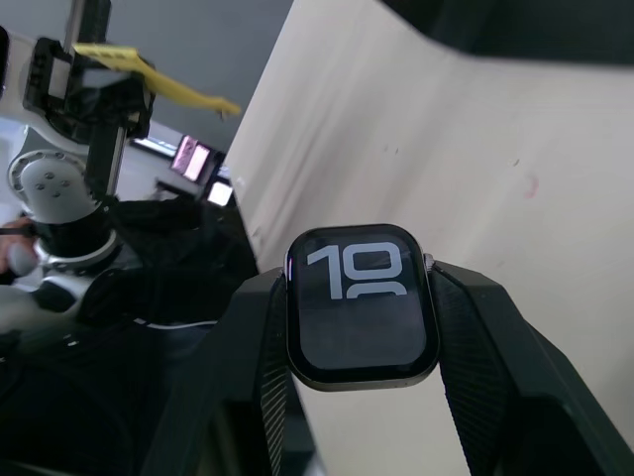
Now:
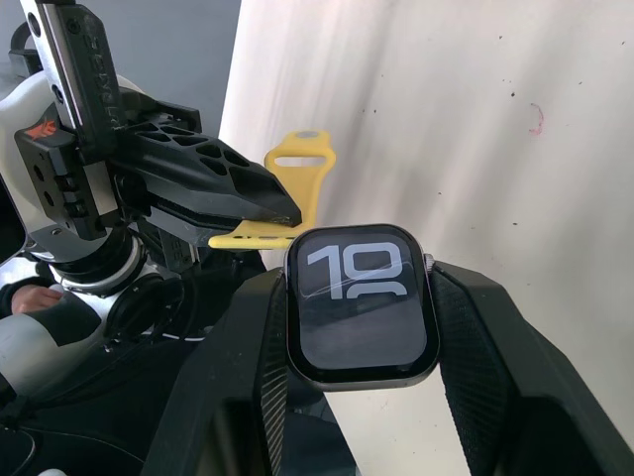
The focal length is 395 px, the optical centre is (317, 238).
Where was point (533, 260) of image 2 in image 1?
hidden
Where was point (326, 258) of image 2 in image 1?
moved
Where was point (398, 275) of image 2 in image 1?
moved
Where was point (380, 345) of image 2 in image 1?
moved
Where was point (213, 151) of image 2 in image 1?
moved
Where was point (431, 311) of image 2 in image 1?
on the gripper
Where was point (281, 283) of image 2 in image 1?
on the gripper
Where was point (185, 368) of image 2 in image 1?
on the gripper
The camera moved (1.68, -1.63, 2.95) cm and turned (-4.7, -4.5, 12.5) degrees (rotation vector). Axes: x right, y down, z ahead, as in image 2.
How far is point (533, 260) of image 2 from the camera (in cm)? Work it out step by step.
In image 1: hidden, so can't triangulate
Estimated depth ~ 13.5 cm
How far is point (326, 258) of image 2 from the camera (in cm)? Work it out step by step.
In image 1: it moved, so can't triangulate
Estimated depth ~ 9.8 cm
